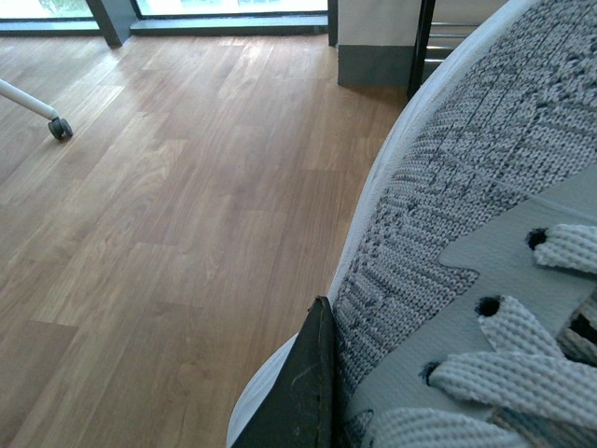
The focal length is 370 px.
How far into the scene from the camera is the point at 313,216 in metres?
0.699

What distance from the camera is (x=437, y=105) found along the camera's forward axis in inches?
3.88

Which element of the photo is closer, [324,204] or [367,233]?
[367,233]

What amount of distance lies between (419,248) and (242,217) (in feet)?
2.163

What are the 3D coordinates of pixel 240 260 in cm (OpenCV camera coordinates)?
(-10.2, 5.5, 65.7)

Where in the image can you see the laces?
[522, 374]

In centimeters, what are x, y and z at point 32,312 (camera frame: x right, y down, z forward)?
(-46.2, 14.4, 64.0)

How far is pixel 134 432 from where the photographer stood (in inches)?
19.63

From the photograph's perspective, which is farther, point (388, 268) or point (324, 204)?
point (324, 204)

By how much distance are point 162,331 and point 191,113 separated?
607mm

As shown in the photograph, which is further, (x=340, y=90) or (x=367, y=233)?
(x=340, y=90)

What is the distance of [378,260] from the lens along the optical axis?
0.083 meters

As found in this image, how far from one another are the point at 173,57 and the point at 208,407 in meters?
1.088

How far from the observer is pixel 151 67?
3.827ft

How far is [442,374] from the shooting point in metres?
0.063

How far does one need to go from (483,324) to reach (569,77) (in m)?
0.052

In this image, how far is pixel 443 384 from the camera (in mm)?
63

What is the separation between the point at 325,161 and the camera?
2.590 ft
